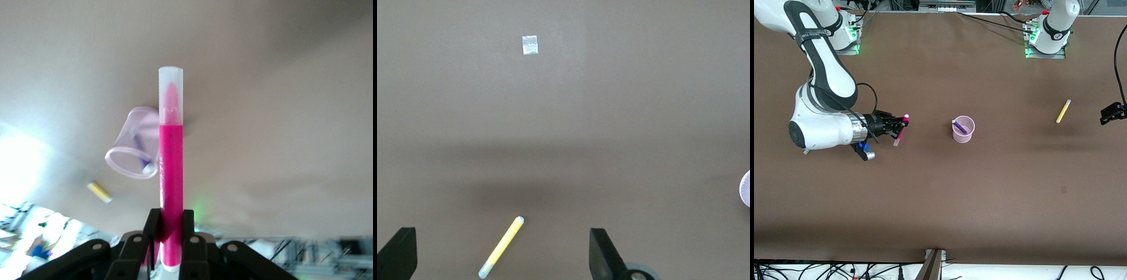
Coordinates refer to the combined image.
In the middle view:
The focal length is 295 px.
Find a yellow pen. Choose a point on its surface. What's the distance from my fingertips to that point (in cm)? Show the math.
Where the fingertips would meet: at (503, 235), depth ≈ 16.4 cm
Yellow pen: at (501, 247), depth ≈ 51.9 cm
Ahead = object depth − fingertip depth = 51.9 − 16.4 = 35.5 cm
Right of the fingertips ≈ -2.5 cm
Down from the fingertips ≈ 15.7 cm
Total distance = √(ahead² + right² + down²) = √(35.5² + (-2.5)² + 15.7²) = 38.9 cm
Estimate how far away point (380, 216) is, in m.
0.527
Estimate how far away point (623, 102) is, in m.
0.497
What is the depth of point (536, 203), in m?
0.521
